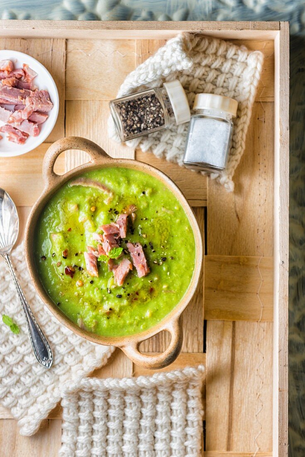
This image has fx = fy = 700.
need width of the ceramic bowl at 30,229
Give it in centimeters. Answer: approximately 14.5 centimeters
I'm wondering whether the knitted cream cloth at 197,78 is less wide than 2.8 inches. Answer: nope
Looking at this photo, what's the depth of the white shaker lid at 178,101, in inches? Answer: approximately 23.8 inches
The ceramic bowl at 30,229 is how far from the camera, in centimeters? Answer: approximately 58.5 centimeters
